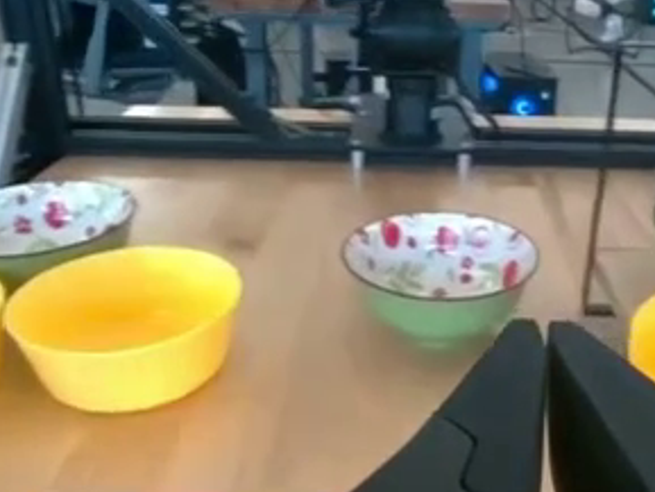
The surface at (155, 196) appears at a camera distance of 0.703 m.
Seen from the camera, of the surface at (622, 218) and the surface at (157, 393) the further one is the surface at (622, 218).
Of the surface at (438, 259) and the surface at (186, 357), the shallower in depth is the surface at (186, 357).
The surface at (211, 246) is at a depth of 0.599 m.
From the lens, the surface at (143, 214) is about 0.664 m away.
